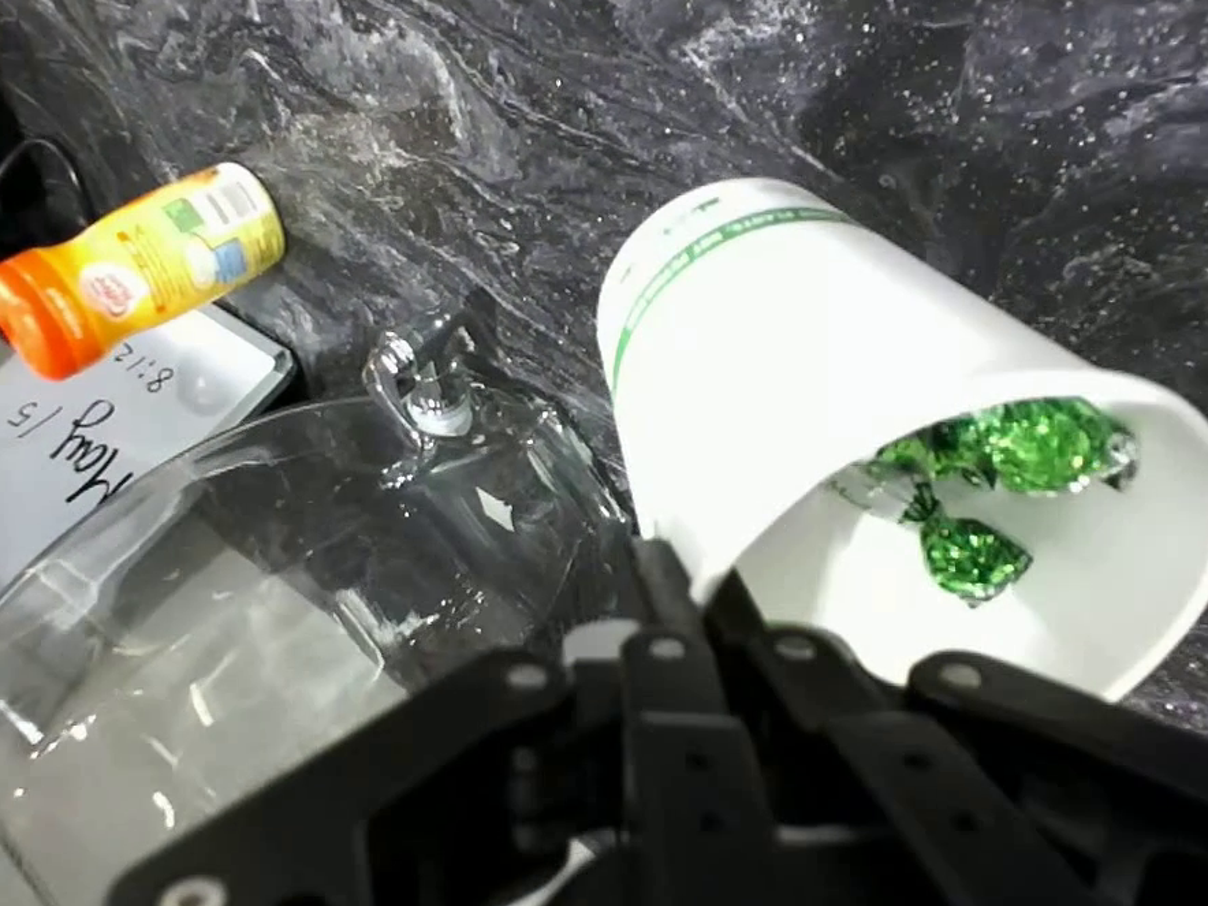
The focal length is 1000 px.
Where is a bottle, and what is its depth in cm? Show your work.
Position in the image: (152, 267)
Endpoints: (3, 335), (272, 200)
Apparent size = sqrt((272 - 3)^2 + (335 - 200)^2) = 301 px
Real size ≈ 17.7 cm
Distance from the camera = focal length * real size / apparent size = 1000 * 17.7 / 301 = 58.8 cm
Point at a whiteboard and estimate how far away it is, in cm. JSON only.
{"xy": [0, 478], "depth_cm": 78.9}
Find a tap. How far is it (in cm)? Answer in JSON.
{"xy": [431, 398], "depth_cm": 49.3}
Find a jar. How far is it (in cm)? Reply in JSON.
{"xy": [152, 685], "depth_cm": 43.8}
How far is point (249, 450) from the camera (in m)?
0.484
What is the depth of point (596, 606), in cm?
52.6
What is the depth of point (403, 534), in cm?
49.7
